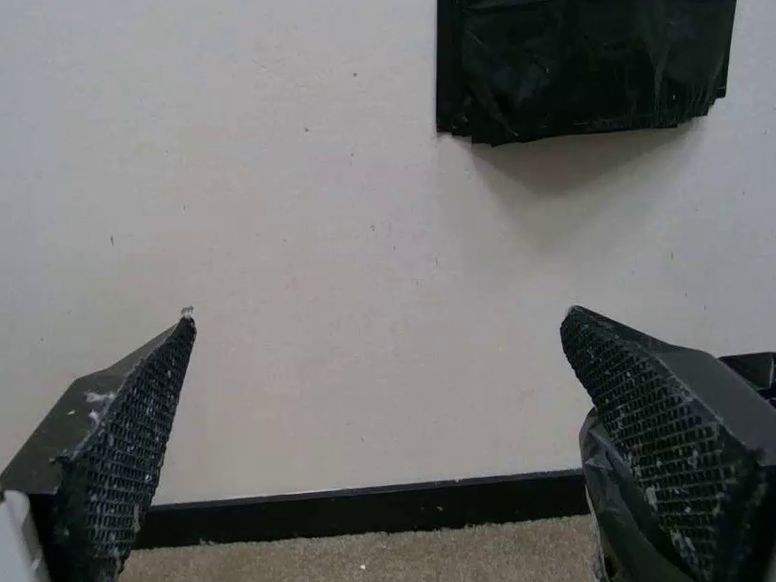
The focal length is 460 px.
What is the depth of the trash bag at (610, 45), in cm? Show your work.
Actual size ≈ 30.5 cm
Edge pixels: (437, 45), (729, 45)
Apparent size = 729 - 437 = 292 px
Distance from the camera = focal length · actual size / apparent size = 460 · 30.5 / 292 = 48.0 cm
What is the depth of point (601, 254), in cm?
55.0
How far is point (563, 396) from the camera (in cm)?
59.4
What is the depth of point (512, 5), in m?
0.461
